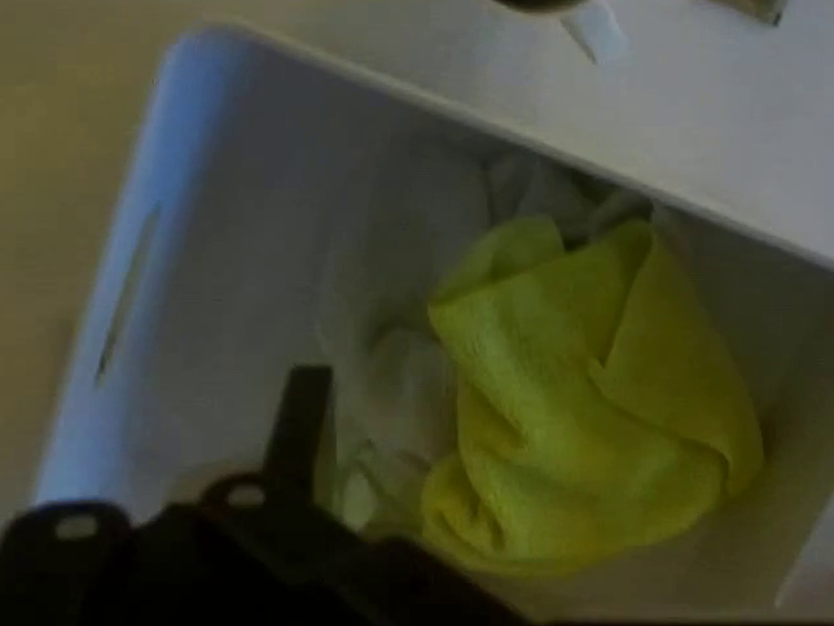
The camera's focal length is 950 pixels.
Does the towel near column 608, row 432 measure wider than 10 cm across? yes
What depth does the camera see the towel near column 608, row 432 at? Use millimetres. Depth: 526 mm.
